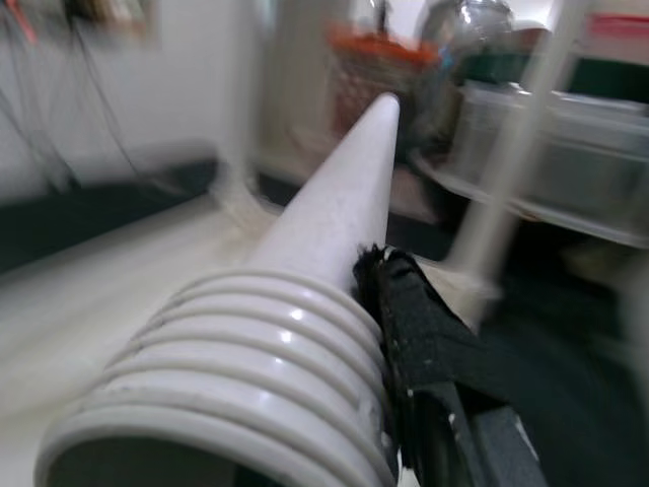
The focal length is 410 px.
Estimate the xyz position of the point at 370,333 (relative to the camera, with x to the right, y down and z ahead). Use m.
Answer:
(0.009, 0.017, 0.074)

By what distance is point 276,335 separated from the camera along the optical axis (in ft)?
0.23

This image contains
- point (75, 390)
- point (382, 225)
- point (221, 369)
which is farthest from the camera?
point (75, 390)

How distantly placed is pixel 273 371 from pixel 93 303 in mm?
357

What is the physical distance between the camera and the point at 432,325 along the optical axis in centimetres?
7.0

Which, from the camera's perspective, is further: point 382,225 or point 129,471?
point 382,225

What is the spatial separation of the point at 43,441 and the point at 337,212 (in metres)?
0.08

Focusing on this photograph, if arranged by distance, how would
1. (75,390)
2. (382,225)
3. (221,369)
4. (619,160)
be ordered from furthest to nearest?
(619,160), (75,390), (382,225), (221,369)

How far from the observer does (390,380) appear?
2.82 inches

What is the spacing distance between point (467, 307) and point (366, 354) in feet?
1.24

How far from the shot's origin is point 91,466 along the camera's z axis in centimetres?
6.8

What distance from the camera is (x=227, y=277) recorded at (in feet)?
0.27

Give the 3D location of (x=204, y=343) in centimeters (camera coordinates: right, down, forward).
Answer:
(-2.1, 1.8, 7.1)

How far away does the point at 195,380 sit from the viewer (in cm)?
6.4

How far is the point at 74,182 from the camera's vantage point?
24.63 inches

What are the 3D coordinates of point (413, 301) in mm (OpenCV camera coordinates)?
(17, 12, 76)

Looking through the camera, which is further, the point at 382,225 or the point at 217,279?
the point at 382,225

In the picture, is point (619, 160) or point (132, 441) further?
point (619, 160)

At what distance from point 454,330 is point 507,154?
1.171 ft

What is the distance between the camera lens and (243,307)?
75 millimetres

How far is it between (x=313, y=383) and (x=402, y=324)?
0.72 inches

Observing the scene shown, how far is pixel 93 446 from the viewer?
67mm

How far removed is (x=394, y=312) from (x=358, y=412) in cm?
1.8
